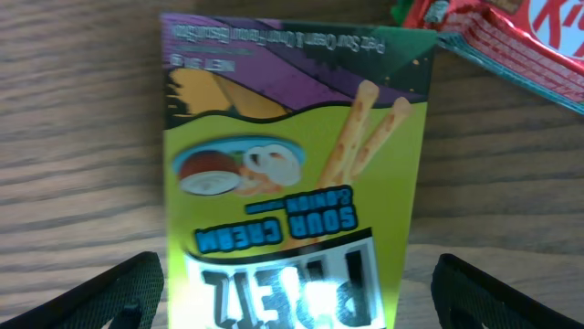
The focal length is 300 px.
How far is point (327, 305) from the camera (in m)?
0.098
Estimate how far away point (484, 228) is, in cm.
12.0
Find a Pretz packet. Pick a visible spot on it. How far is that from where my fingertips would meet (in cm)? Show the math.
Where the fingertips would meet: pixel (291, 270), depth ≈ 9.5 cm
Pretz packet: pixel (297, 96), depth ≈ 8.6 cm
Forward = object depth − fingertip depth = 8.6 − 9.5 = -0.9 cm
Right of the fingertips ≈ 0.2 cm
Down from the fingertips ≈ -5.4 cm
Distance = √(forward² + right² + down²) = √((-0.9)² + 0.2² + (-5.4)²) = 5.5 cm
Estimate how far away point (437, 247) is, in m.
0.122
